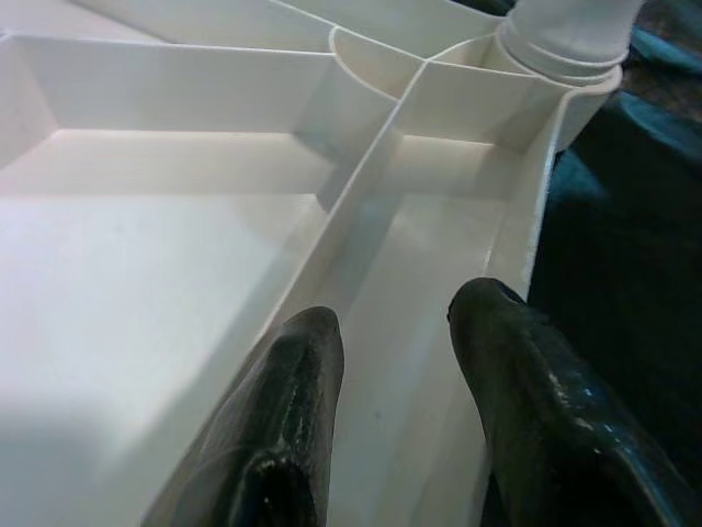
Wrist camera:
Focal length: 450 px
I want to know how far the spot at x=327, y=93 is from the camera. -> About 17.7 centimeters.
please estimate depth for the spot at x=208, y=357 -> About 12.0 centimeters.
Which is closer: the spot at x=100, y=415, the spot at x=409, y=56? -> The spot at x=100, y=415.
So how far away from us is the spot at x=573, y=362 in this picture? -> About 6.5 centimeters.
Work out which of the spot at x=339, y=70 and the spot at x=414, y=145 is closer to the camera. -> The spot at x=339, y=70.
